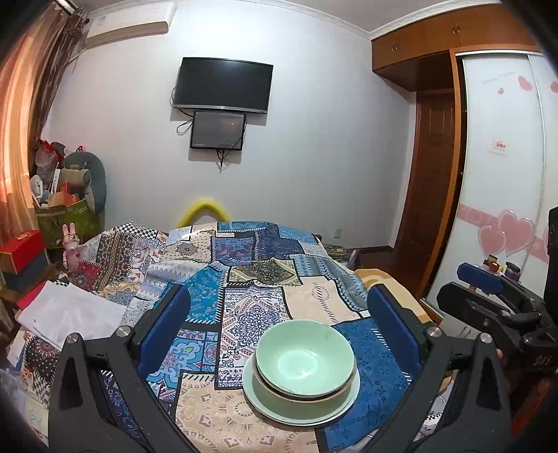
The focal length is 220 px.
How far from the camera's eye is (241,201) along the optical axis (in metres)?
1.745

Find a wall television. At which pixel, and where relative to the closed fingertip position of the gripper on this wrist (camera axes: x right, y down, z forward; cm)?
(223, 85), offset (-42.2, -108.4, 119.1)

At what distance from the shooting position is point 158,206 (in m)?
1.529

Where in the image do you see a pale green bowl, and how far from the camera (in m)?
(304, 359), 0.305 m

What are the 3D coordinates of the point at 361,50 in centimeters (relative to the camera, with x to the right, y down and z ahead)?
(86.7, -184.8, 156.4)

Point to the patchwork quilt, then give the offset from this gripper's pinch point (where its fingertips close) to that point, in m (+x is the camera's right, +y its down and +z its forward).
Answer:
(251, 313), offset (-0.066, 0.174, 0.342)

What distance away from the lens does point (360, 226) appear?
7.305ft

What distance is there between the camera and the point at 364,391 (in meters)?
0.278

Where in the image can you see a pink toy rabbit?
(71, 244)

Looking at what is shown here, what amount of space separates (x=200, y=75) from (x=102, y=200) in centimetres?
121.4

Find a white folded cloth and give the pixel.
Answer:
(70, 317)

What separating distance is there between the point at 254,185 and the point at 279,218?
14.68 inches

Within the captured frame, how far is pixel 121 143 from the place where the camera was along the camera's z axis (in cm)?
126.6

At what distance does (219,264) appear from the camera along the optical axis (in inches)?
28.10

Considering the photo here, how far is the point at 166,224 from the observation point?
5.238ft

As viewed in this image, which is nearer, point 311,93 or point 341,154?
point 311,93

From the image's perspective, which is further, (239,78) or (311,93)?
(311,93)

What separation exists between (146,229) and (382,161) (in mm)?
2213

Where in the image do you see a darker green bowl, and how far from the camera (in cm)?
(303,400), 20.4 cm

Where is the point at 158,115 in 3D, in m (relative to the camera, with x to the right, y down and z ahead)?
(-0.939, -0.852, 1.303)

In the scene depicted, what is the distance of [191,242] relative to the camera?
2.977 feet

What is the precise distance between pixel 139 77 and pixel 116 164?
0.741 m

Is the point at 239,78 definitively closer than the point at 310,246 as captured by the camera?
No
